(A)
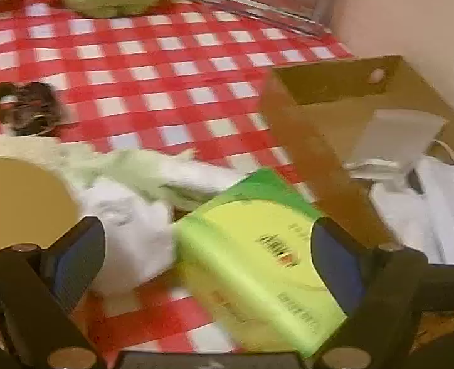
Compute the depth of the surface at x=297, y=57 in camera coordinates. Approx. 62.9 centimetres.
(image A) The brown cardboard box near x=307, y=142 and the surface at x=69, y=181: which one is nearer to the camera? The surface at x=69, y=181.
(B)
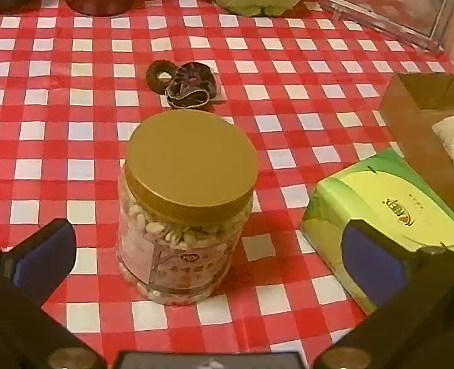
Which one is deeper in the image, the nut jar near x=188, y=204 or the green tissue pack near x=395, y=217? The green tissue pack.
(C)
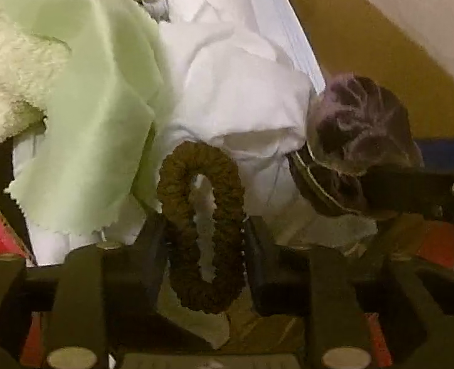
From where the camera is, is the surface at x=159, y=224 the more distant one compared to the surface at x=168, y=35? No.
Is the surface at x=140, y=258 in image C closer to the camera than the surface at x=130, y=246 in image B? Yes.
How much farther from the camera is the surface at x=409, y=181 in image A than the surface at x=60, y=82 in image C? 33.1 centimetres.
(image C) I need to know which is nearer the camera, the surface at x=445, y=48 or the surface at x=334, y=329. The surface at x=334, y=329.
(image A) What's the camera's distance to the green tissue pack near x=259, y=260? Approx. 30.9 centimetres.
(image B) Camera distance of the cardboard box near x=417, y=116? Approx. 50.0 centimetres.
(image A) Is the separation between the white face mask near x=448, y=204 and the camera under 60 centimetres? Yes.
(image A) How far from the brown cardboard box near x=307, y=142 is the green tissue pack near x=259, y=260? Approx. 18.1 centimetres.
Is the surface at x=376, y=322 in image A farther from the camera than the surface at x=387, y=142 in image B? No.
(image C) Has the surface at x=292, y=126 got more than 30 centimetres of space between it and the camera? No.
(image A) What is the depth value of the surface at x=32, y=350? Approx. 6.3 centimetres.
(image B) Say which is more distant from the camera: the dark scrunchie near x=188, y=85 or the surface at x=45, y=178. The dark scrunchie near x=188, y=85.
